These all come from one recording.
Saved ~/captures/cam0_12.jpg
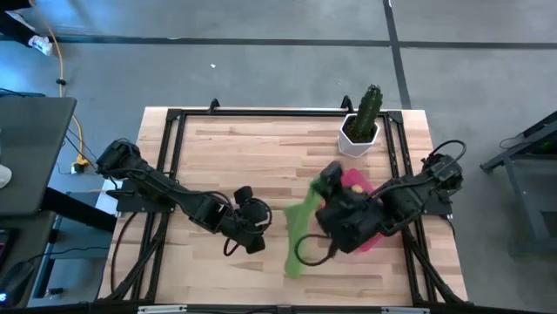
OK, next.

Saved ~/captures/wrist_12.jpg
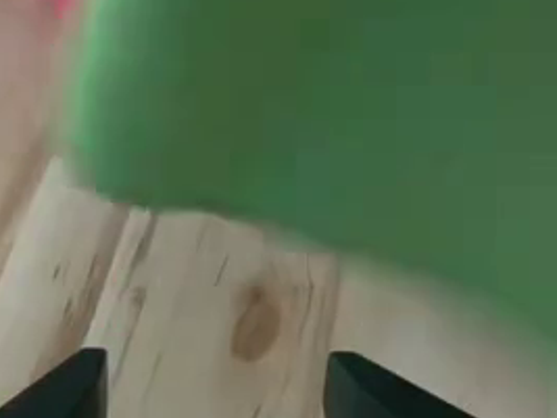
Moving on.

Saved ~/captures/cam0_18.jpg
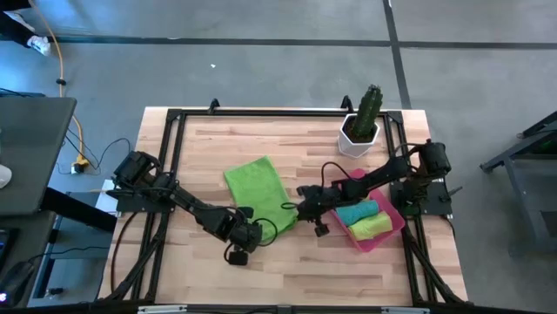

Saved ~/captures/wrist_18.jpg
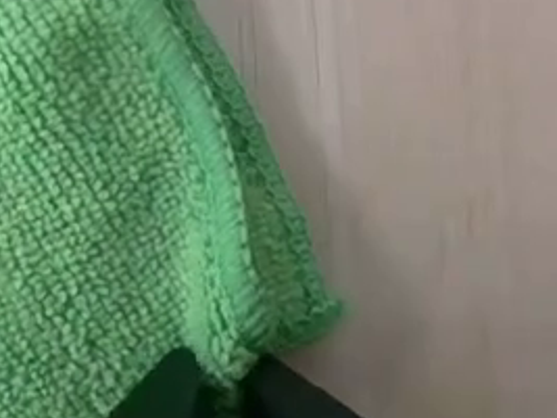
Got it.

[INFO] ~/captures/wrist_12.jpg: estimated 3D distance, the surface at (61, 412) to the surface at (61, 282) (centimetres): 16.4
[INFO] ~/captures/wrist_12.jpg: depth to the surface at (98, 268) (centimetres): 23.4
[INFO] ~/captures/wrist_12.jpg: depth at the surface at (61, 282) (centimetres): 23.1
